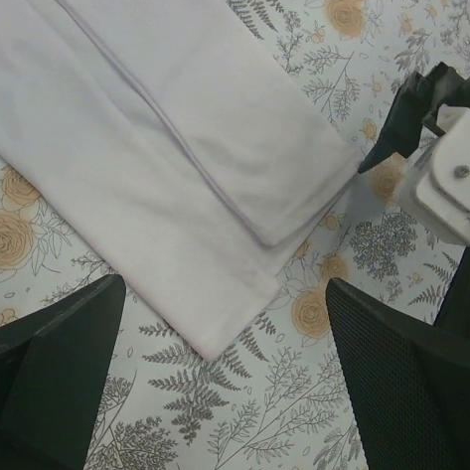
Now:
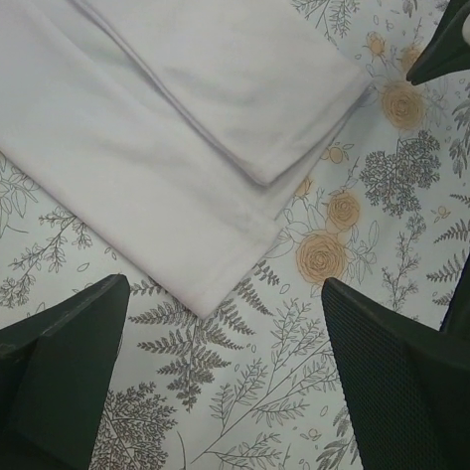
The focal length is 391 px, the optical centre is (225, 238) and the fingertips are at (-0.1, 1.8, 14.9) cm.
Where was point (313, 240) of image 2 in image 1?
[307, 296]
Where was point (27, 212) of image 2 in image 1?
[61, 254]
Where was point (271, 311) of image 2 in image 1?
[267, 357]
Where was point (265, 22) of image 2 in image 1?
[280, 103]
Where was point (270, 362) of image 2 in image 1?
[263, 403]
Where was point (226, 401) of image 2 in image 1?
[222, 438]
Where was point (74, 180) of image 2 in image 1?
[105, 228]
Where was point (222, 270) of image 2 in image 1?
[228, 318]
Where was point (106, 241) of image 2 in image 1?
[129, 285]
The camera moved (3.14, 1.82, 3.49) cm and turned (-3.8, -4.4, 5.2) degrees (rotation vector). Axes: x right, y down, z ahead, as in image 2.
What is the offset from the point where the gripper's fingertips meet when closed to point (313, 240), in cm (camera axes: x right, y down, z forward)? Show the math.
Same point in image 1: (307, 296)
Lens distortion: small
Corrected for the turn = (307, 296) rotated by (3.8, 4.4, -5.2) degrees = (342, 262)
Parallax in x = 342 - 313 = 29 px
Pixels from centre = 342 - 225 = 117 px
Depth = (focal length * move right - pixels from centre * move ahead) / parallax = (391 * 3.14 - 117 * 3.49) / 29 = (1227.74 - 408.33) / 29 = 819.41 / 29 = 28.3 cm
Right of the camera = (x - centre x) * depth / focal length = (313 - 225) * 28.3 / 391 = 6.4 cm
Down from the camera = (y - centre y) * depth / focal length = (240 - 238) * 28.3 / 391 = 0.1 cm
From the fingertips = (right, down, depth) - fingertips = (6.4, 0.1, 28.3) - (-0.1, 1.8, 14.9) = (6.5, -1.7, 13.4) cm
If I closed now, would that point be between the fingertips? no
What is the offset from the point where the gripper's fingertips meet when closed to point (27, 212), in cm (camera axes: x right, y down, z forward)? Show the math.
Same point in image 1: (61, 254)
Lens distortion: small
Corrected for the turn = (61, 254) rotated by (3.8, 4.4, -5.2) degrees = (96, 241)
Parallax in x = 96 - 27 = 69 px
Pixels from centre = 96 - 225 = -129 px
Depth = (focal length * move right - pixels from centre * move ahead) / parallax = (391 * 3.14 - (-129) * 3.49) / 69 = (1227.74 - (-450.21)) / 69 = 1677.95 / 69 = 24.3 cm
Right of the camera = (x - centre x) * depth / focal length = (27 - 225) * 24.3 / 391 = -12.3 cm
Down from the camera = (y - centre y) * depth / focal length = (212 - 238) * 24.3 / 391 = -1.6 cm
From the fingertips = (right, down, depth) - fingertips = (-12.3, -1.6, 24.3) - (-0.1, 1.8, 14.9) = (-12.2, -3.4, 9.4) cm
If I closed now, would that point be between the fingertips? no
